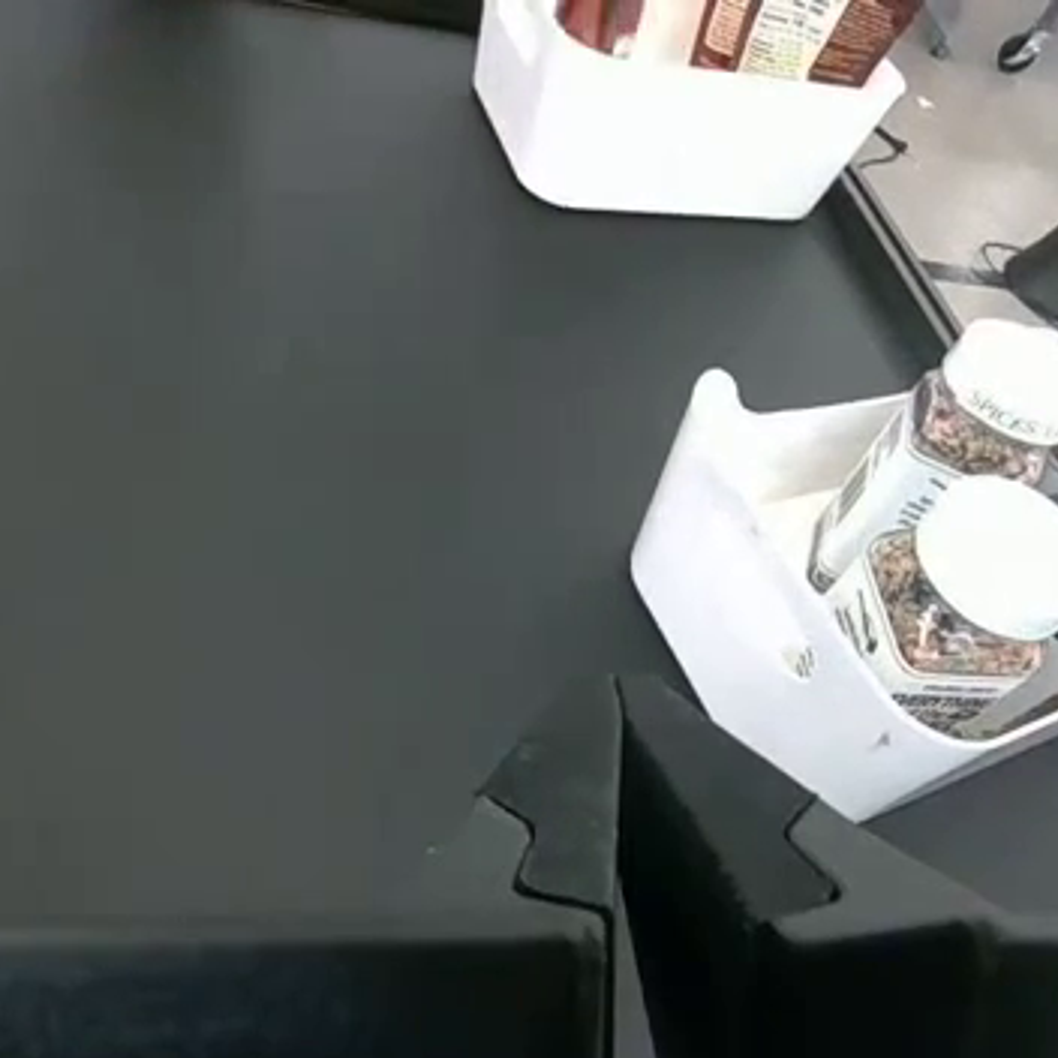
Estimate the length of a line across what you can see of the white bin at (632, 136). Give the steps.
Real size ≈ 20.2 cm
Opposite edges: (476, 90), (852, 156)
Size in pixels = √((852 - 476)² + (156 - 90)²) = 382 px
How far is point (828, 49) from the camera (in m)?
0.494
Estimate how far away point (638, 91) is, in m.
0.443
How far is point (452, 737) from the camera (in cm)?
29.9
